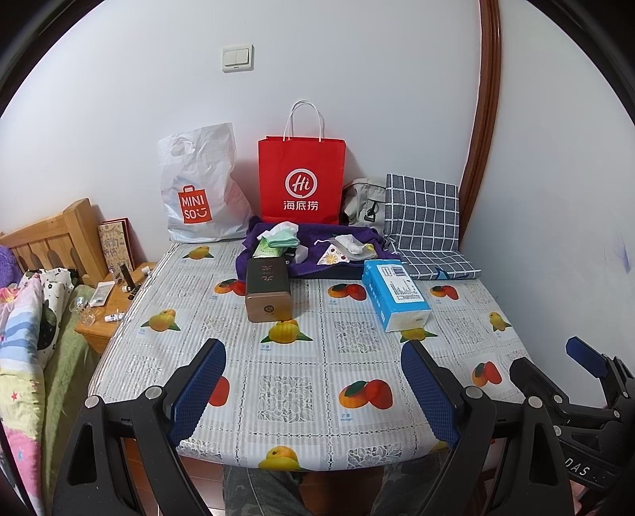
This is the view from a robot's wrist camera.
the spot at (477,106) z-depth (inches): 21.7
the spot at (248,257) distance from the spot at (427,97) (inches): 28.8
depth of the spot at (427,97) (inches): 22.0
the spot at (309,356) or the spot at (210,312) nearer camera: spot at (309,356)
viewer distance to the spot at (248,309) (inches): 16.2
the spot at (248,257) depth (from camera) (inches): 21.0
